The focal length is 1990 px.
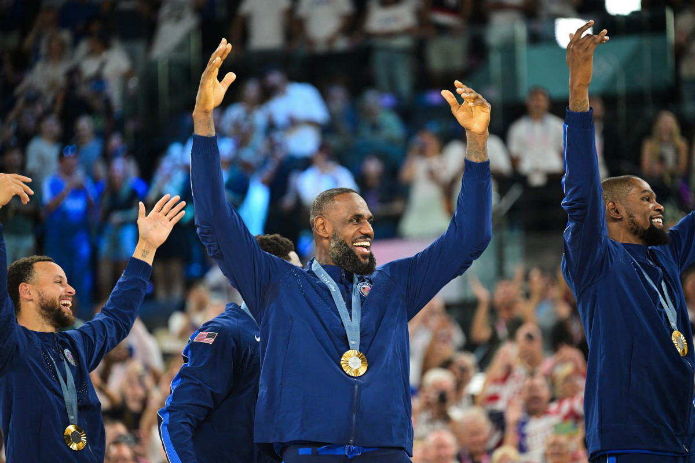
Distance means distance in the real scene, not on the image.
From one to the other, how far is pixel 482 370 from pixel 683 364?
8.94 metres

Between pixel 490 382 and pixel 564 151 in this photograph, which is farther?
pixel 490 382

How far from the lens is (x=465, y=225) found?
719 cm

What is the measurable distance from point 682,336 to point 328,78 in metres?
14.1

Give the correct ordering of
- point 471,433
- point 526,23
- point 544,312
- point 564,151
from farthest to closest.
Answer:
point 526,23
point 544,312
point 471,433
point 564,151

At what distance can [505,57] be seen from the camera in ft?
62.2

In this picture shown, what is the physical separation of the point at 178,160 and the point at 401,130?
2.32m

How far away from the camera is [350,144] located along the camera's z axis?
2003 cm

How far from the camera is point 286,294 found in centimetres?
689

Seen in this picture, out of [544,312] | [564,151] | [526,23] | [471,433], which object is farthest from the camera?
[526,23]

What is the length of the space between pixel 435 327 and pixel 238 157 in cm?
495

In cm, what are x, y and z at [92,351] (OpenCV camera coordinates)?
(-107, 50, 833)

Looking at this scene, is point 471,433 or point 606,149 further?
point 606,149

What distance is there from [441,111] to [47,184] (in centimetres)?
395

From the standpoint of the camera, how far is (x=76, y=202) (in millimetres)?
19484

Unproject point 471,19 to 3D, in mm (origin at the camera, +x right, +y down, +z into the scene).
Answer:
(1290, -2214, 20781)

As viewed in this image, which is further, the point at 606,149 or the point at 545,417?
the point at 606,149

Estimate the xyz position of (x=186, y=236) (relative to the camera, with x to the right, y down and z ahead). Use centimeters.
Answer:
(-156, 5, 1930)

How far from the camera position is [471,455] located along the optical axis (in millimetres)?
13070

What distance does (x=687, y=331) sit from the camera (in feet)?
24.4

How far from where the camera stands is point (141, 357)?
54.2ft

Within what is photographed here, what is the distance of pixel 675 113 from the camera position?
17406 mm

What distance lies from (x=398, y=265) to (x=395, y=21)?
1418 centimetres
